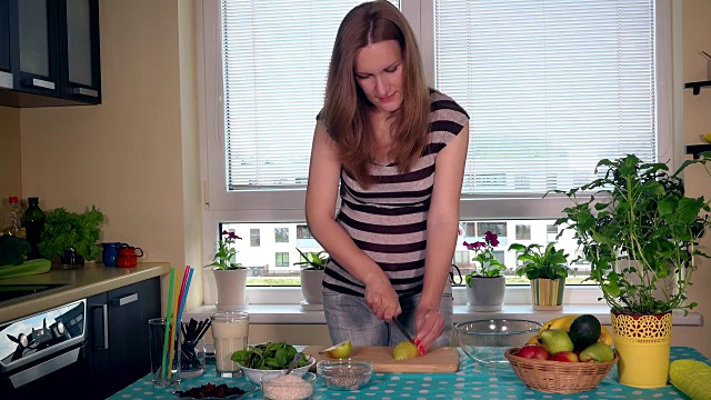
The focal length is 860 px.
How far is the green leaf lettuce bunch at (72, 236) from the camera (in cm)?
337.3
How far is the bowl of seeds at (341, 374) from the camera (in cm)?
165.9
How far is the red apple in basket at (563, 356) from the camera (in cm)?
160.7
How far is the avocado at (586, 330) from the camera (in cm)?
165.8
